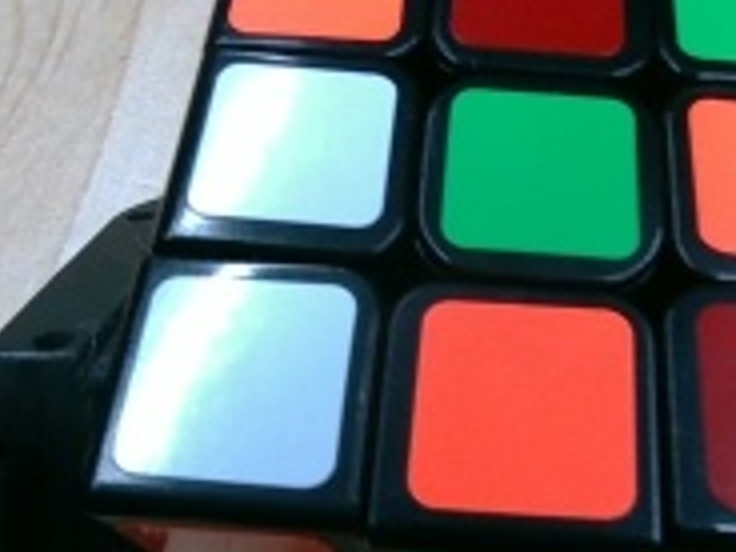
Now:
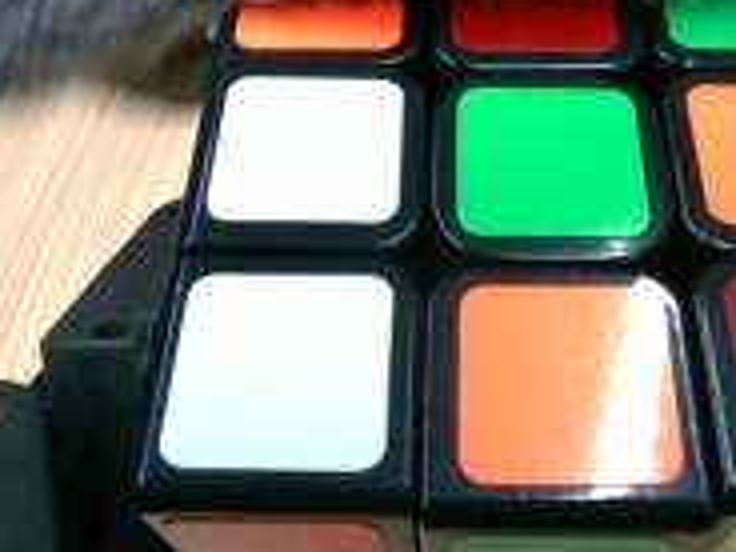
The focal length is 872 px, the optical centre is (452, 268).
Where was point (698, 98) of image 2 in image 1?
moved
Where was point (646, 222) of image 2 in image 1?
moved
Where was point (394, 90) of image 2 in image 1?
moved
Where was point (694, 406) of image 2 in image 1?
moved
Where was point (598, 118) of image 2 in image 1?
moved
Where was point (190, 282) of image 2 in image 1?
moved
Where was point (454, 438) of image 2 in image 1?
moved
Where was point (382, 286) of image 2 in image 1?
moved
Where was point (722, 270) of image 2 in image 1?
moved
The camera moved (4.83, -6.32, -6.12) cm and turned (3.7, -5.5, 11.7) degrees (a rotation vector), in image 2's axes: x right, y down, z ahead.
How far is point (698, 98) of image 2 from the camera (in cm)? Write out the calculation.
Same point in image 1: it moved, so can't triangulate
Depth ~ 8.2 cm
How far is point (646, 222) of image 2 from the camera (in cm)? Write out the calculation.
Same point in image 1: it moved, so can't triangulate
Depth ~ 7.5 cm
